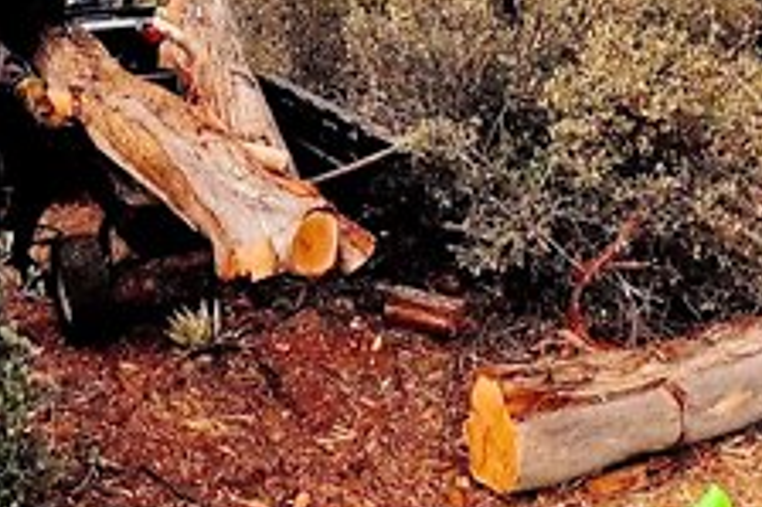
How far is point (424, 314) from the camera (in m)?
5.918
